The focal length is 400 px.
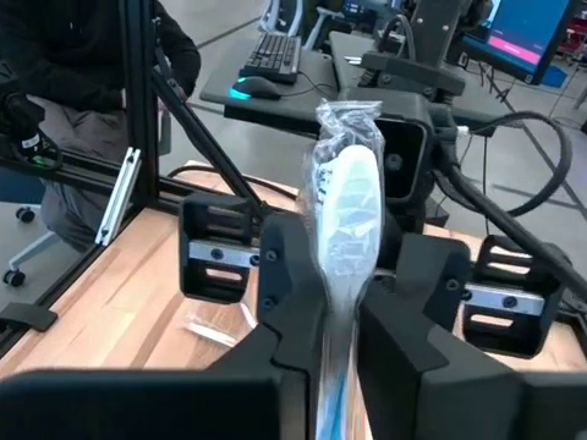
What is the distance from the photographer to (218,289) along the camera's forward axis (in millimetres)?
213

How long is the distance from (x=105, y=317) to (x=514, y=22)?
883 millimetres

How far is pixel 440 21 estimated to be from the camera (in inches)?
13.26

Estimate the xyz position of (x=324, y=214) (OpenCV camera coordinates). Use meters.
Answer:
(0.008, -0.001, 0.098)

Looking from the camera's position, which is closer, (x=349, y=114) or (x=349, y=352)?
(x=349, y=352)

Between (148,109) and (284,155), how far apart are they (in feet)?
7.041

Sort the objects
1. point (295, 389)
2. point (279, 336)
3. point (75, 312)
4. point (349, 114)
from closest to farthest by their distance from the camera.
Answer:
point (295, 389)
point (279, 336)
point (349, 114)
point (75, 312)

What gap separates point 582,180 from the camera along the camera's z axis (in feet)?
10.780

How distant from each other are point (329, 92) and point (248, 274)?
0.944 metres

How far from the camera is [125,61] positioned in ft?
1.733

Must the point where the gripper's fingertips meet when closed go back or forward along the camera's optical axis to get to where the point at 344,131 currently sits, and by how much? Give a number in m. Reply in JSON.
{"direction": "forward", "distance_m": 0.020}

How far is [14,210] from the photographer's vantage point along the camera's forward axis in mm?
1783

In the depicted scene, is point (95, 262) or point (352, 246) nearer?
point (352, 246)

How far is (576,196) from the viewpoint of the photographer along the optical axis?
3.012 metres

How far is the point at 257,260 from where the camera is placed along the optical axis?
199mm

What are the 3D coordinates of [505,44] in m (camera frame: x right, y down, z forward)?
(0.429, -0.355, 0.792)

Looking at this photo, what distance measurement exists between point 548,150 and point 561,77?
7.646 feet

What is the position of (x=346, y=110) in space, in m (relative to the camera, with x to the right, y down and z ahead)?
(0.018, -0.038, 0.137)

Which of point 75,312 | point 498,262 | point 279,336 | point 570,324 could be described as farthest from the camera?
point 570,324

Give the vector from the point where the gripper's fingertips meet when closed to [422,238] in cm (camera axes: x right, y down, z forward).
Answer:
(4.3, -1.1, 6.0)

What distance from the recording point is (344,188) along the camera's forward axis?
98 millimetres

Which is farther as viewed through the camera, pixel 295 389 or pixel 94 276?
pixel 94 276

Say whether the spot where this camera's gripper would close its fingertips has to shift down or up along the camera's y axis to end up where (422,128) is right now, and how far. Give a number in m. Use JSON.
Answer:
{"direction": "up", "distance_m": 0.059}

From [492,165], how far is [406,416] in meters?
3.522

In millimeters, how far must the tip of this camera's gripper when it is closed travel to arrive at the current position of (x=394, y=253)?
89

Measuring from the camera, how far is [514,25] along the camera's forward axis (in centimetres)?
77.1

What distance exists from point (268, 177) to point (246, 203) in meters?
2.262
